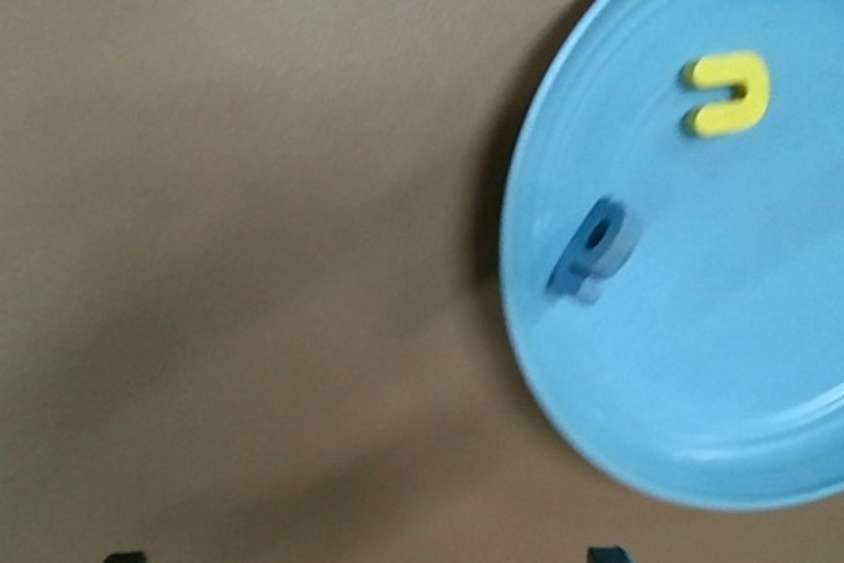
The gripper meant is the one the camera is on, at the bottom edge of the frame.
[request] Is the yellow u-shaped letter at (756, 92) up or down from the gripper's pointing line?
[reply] up
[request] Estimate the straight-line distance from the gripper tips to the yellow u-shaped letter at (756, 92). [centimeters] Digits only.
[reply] 17.7
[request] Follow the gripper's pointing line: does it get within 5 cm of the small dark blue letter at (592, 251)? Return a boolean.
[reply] false
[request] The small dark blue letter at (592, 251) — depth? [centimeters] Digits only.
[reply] 22.3
